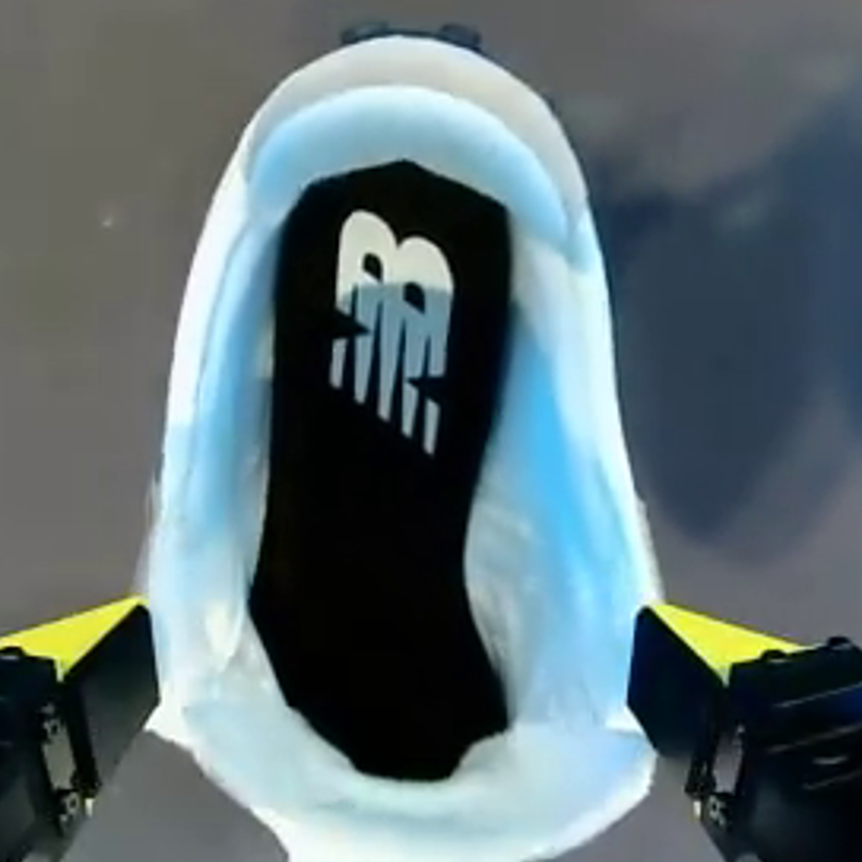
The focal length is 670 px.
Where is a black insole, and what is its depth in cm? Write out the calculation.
Location: (397, 258)
Edge pixels: (271, 471), (481, 472)
Apparent span = √((481 - 271)² + (472 - 471)²) = 210 px
Real span ≈ 5.4 cm
Distance = focal length × real span / apparent span = 670 × 5.4 / 210 = 17.2 cm
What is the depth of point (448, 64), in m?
0.09
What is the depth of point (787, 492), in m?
0.23
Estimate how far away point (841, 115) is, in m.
0.20
